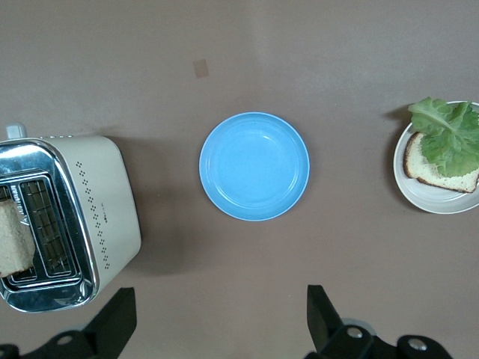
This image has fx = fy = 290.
<question>In a mirrored, selfie-style preview of this shot, which way from the toaster is the sandwich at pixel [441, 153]: right or left?</question>
<answer>left</answer>
<question>If a sideways scanning beam hits the lettuce after the toaster, is it travelling toward the right or left?</question>
<answer>right</answer>
<question>Would the lettuce appear on the right or left if this photo were shown unmirrored?</question>
<answer>right</answer>
